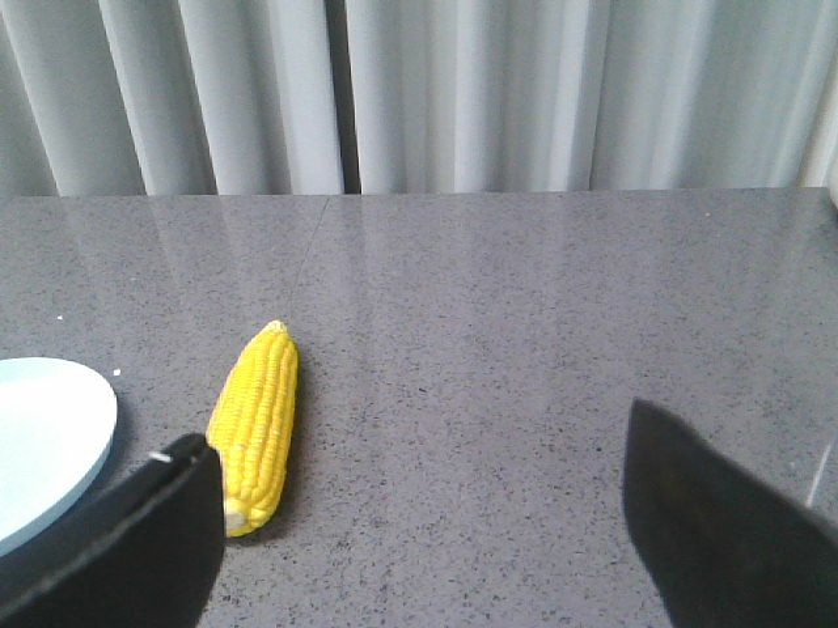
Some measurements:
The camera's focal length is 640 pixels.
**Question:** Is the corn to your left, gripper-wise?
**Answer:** Yes

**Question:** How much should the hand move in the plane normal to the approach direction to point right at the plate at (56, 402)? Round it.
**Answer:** To center the plate at (56, 402) on the tool axis, the gripper moves 10 inches to the left and 6 inches down.

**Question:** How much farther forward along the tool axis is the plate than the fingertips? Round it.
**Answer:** Projected onto the approach axis, the distance from the fingertips to the plate comes to 12 inches.

